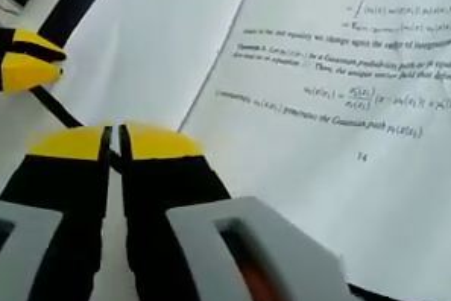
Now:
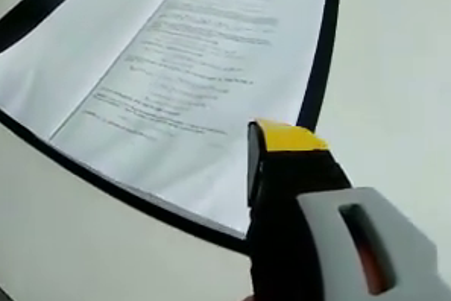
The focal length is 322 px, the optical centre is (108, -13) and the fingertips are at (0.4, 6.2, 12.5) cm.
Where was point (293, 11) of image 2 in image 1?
out of view
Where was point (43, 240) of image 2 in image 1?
out of view
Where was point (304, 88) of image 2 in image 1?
out of view
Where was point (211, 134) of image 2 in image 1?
out of view
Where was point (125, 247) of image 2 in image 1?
out of view
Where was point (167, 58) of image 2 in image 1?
out of view
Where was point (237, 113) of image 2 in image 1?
out of view
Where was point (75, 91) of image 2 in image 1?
[196, 55]
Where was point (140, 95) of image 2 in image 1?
[337, 22]
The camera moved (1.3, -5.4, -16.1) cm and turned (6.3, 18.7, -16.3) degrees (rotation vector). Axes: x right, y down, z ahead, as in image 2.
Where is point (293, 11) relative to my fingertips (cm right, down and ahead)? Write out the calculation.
Same point in image 1: out of view, so can't triangulate
Depth ~ 28.2 cm
Right of the camera ~ 18.4 cm
Down from the camera ~ 2.4 cm
Offset = (right, down, depth) - fingertips = (18.4, 2.4, 28.2) - (0.4, 6.2, 12.5) = (18.0, -3.8, 15.7) cm
Is that point where the fingertips would close? no
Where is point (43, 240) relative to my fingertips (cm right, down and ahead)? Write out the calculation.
Same point in image 1: out of view, so can't triangulate
Depth ~ 18.2 cm
Right of the camera ~ -4.9 cm
Down from the camera ~ 19.0 cm
Offset = (right, down, depth) - fingertips = (-4.9, 19.0, 18.2) - (0.4, 6.2, 12.5) = (-5.3, 12.8, 5.7) cm
Is that point where the fingertips would close? no
